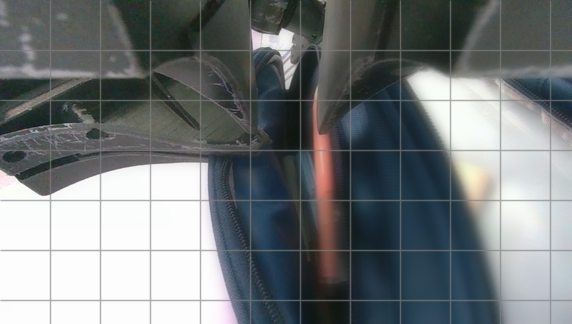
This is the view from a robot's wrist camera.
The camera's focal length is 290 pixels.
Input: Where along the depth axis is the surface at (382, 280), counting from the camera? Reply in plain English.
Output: It's about 100 mm away.
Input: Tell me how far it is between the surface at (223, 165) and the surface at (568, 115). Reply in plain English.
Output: About 170 mm apart.
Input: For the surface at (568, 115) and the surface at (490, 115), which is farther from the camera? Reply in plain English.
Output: The surface at (490, 115) lies farther out.
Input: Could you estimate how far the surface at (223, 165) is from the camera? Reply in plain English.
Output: 148 mm from the camera.
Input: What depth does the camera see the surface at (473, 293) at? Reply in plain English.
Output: It's 78 mm away.
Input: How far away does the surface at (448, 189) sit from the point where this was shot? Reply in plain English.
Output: It's roughly 89 mm from the lens.
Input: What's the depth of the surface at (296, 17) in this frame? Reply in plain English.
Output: Approximately 478 mm.
